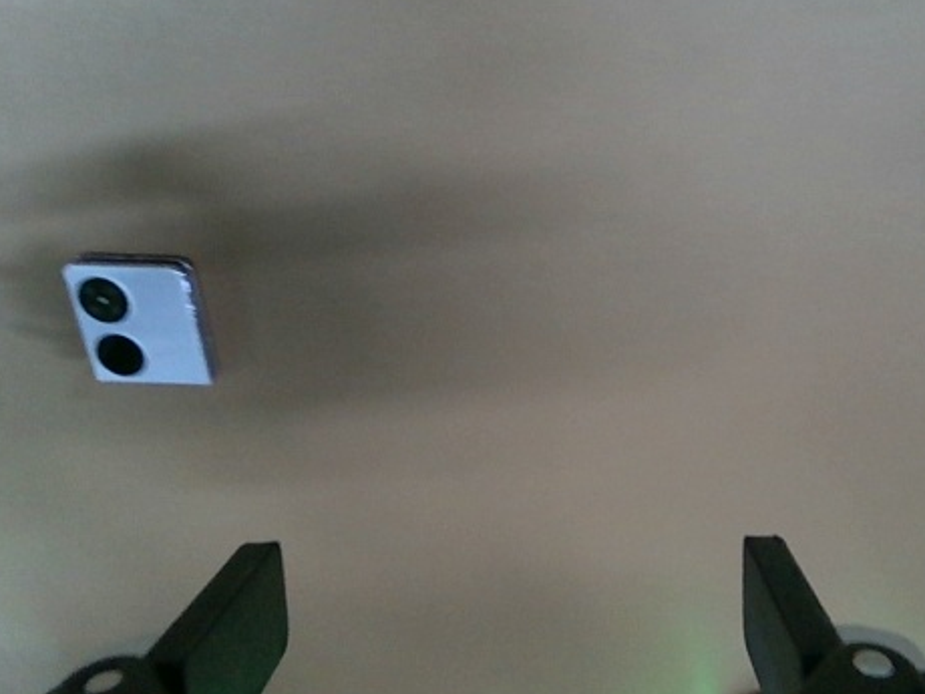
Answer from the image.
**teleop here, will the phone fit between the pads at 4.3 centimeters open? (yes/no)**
No

